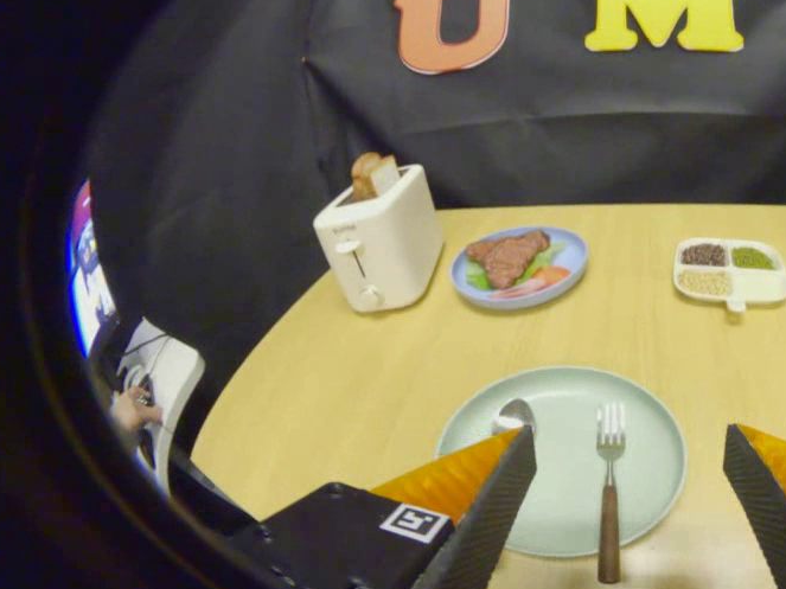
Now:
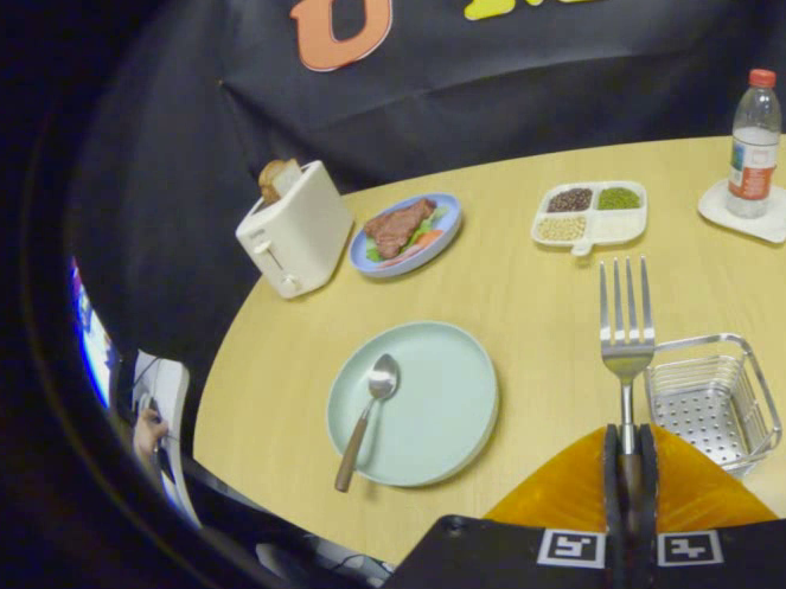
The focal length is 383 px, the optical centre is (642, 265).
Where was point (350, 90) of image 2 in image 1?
[450, 100]
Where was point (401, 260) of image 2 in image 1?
[521, 293]
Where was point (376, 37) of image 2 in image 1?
[487, 48]
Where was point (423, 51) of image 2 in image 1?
[535, 73]
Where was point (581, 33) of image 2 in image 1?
[699, 84]
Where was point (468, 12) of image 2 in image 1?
[589, 41]
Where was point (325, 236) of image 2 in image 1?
[419, 250]
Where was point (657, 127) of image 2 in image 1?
[758, 189]
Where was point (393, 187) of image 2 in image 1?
[486, 213]
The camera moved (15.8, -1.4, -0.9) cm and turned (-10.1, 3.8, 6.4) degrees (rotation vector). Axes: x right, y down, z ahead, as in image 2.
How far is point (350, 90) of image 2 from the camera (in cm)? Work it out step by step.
Same point in image 1: (450, 100)
Lens distortion: too large to triangulate
Depth by eye: about 60.7 cm
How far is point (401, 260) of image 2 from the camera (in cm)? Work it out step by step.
Same point in image 1: (521, 293)
Lens distortion: too large to triangulate
Depth by eye: about 45.9 cm
